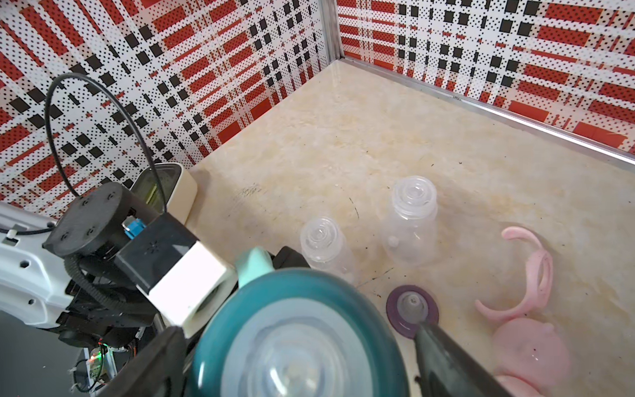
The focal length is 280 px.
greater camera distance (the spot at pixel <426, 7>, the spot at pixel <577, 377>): The spot at pixel <426, 7>.
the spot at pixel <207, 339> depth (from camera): 3 inches.
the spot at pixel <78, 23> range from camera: 18 inches.
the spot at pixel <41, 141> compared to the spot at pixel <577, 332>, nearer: The spot at pixel <577, 332>.
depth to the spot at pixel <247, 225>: 22 inches.
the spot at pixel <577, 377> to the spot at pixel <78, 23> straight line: 34 inches.
